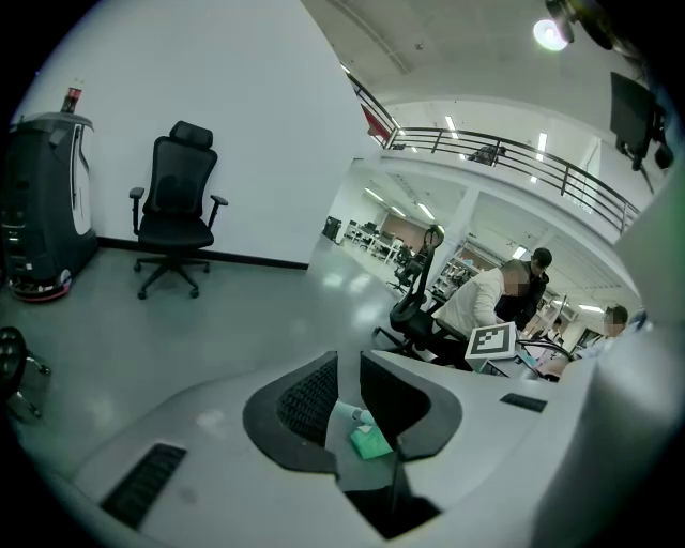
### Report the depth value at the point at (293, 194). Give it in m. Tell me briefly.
Maybe 1.6 meters.

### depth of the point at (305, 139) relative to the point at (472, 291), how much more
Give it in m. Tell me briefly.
By about 0.4 meters.

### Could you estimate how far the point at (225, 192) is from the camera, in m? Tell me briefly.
1.2 meters or so.

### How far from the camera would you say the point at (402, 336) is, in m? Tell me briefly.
Depth: 1.7 meters.

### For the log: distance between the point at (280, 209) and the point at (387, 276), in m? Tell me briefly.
Around 3.4 meters.

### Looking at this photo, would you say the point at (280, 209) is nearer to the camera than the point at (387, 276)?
yes

